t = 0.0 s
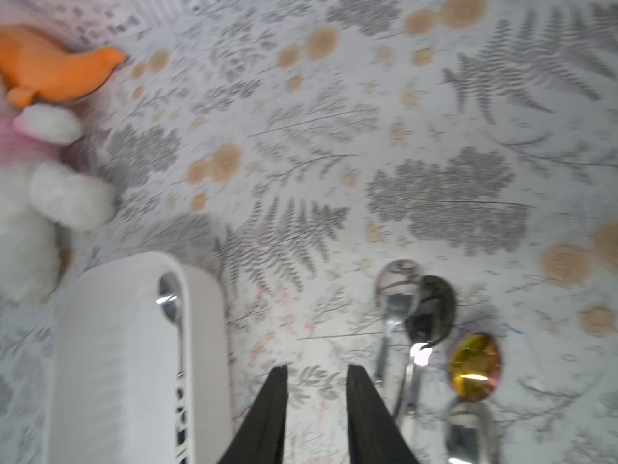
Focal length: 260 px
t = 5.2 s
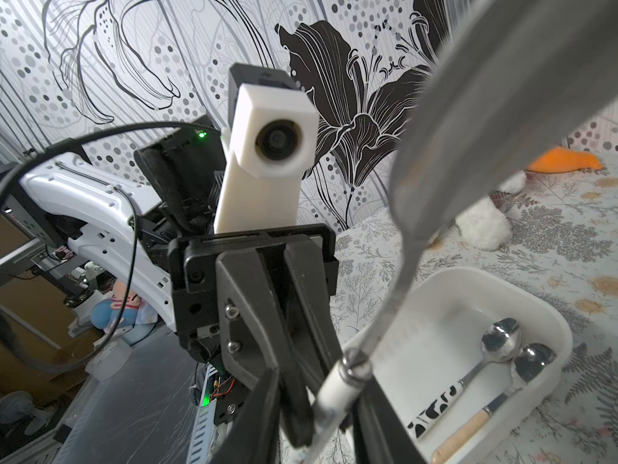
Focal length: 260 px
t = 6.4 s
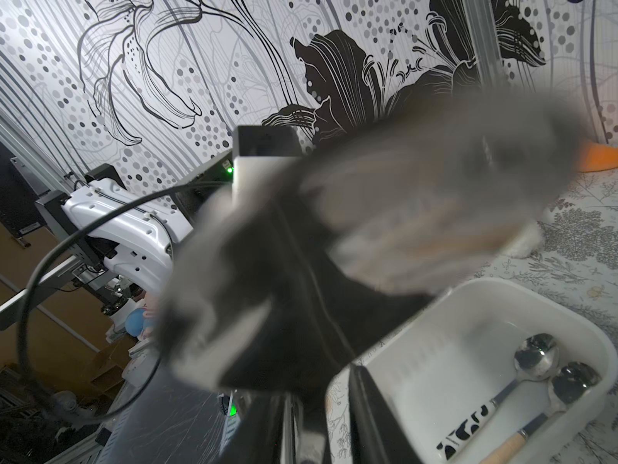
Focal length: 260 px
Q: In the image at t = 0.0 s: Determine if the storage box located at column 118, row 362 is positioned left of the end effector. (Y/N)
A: Y
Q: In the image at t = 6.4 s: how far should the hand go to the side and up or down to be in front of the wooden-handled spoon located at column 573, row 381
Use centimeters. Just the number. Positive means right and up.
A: [+25.1, -14.9]
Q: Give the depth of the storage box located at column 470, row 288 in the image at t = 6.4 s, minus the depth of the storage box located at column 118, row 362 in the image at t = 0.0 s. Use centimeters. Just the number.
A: 6.2
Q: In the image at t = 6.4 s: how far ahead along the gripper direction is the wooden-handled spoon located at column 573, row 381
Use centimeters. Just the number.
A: 10.7
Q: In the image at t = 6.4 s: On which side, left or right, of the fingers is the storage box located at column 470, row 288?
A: right
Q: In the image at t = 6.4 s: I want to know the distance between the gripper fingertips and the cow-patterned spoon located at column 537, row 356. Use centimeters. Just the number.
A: 32.0
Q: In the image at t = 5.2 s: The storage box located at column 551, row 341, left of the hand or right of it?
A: right
